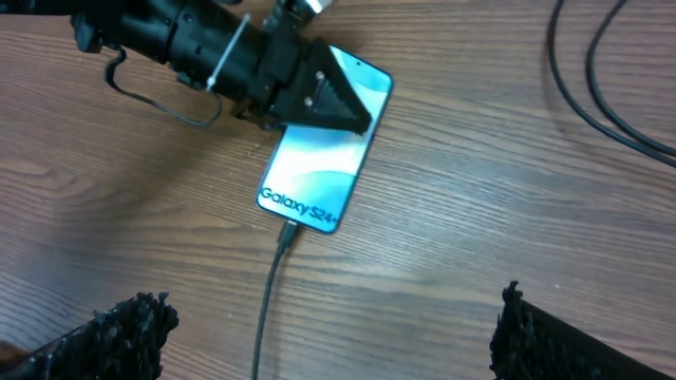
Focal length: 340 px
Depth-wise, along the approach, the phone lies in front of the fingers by 21.5cm.
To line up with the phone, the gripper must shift left.
